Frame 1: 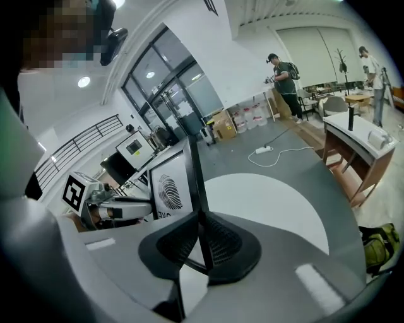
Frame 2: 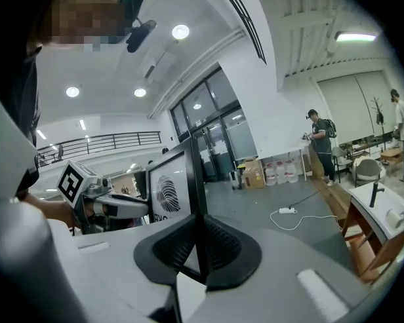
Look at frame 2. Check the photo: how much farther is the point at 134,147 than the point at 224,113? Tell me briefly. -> About 0.79 m further away.
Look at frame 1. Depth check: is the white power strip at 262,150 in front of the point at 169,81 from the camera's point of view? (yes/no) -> yes
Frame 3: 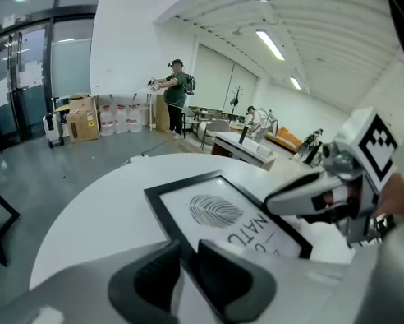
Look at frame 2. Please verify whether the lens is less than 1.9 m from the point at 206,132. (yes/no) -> no
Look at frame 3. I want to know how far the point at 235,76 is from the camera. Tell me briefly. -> Approximately 4.15 m.
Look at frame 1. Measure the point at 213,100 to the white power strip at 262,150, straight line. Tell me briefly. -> Roughly 2.49 m.
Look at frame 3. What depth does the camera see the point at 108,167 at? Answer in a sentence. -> It's about 1.17 m away.
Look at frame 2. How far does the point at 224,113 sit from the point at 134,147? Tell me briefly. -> About 4.36 m.
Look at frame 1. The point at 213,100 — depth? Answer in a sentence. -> That's 2.83 m.
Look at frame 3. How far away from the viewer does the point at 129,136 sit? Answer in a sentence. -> It's about 2.03 m away.
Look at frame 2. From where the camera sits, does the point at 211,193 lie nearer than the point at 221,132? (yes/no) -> yes
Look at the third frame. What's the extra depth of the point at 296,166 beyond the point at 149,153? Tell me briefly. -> Looks like 2.10 m.
